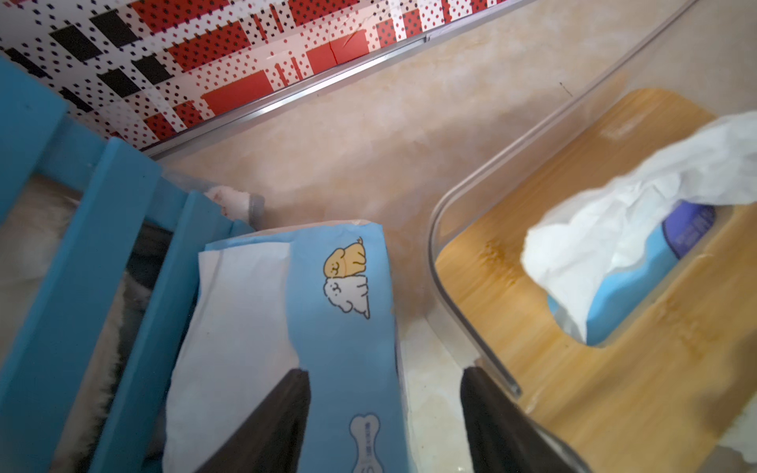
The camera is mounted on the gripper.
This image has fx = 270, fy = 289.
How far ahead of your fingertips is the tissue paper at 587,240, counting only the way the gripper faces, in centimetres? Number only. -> 2.9
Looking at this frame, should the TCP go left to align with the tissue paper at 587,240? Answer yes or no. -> No.
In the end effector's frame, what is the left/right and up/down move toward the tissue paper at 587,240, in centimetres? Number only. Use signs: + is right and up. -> 7.9, 3.9
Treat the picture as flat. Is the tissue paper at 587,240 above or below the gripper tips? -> Above.
